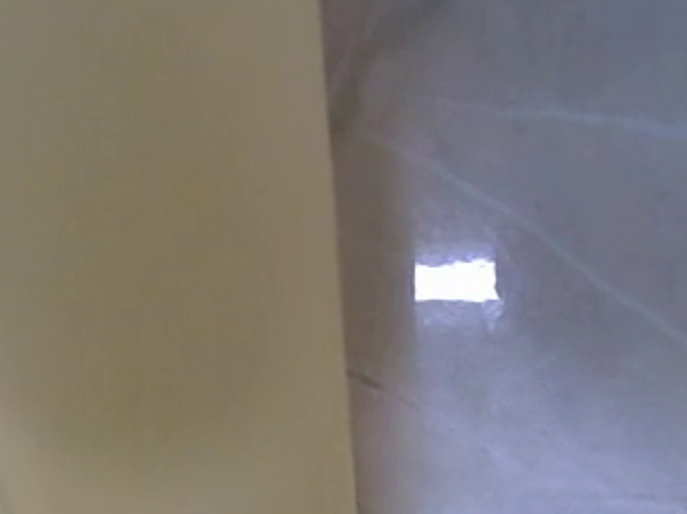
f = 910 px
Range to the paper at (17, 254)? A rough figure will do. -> 8 centimetres.
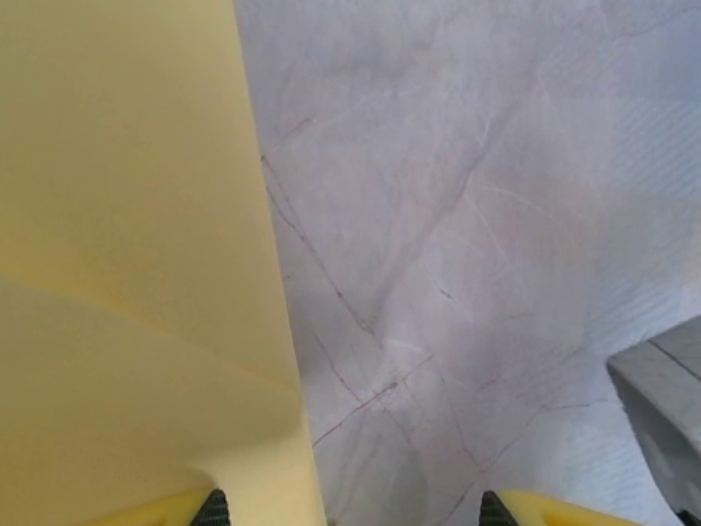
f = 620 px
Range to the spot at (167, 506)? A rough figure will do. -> 8 centimetres.
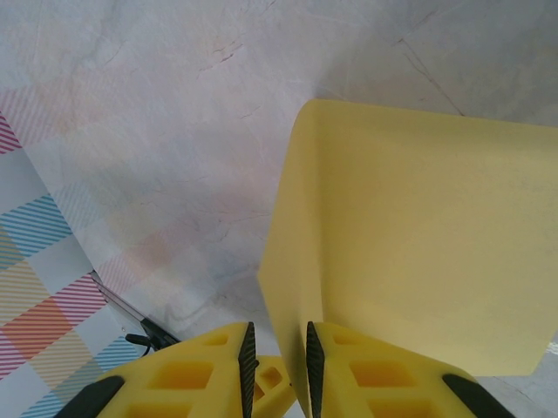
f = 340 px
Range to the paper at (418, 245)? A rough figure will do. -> 13 centimetres.
